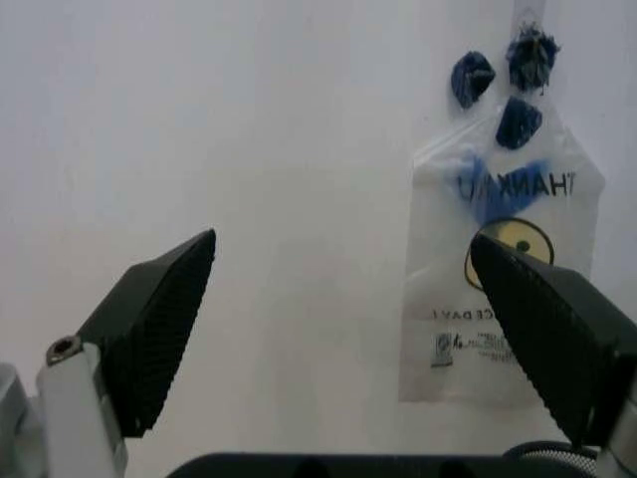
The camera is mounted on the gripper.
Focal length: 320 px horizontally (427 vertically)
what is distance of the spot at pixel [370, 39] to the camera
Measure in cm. 40.2 cm, roughly.
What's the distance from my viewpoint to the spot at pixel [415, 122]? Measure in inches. 16.7 in, roughly.
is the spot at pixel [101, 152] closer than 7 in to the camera no
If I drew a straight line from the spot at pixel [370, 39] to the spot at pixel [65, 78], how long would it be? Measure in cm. Looks like 37.9 cm.
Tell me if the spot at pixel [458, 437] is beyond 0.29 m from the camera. yes
